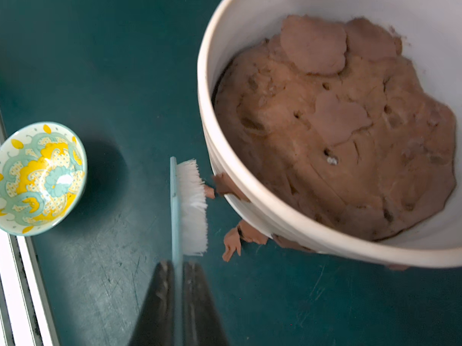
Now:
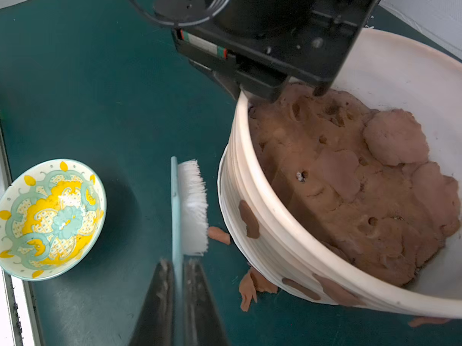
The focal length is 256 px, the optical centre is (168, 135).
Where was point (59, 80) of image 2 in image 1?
[46, 39]
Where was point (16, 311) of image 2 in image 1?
[20, 259]
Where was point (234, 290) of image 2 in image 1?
[218, 241]
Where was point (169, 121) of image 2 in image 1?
[157, 76]
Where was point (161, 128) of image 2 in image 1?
[149, 84]
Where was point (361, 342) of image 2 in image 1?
[342, 290]
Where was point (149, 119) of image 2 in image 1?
[138, 74]
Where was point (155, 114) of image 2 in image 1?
[144, 68]
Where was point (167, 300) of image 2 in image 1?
on the gripper
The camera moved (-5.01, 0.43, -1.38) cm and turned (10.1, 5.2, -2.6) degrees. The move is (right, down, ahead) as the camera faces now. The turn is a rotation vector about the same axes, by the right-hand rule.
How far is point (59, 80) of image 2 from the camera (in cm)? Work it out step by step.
Match in image 1: (46, 39)
Lens distortion: small, but non-square pixels can throw off triangulation
Estimated depth ≈ 45.3 cm
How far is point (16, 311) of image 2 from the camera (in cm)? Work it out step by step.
Match in image 1: (20, 259)
Lens distortion: small, but non-square pixels can throw off triangulation
Estimated depth ≈ 28.6 cm
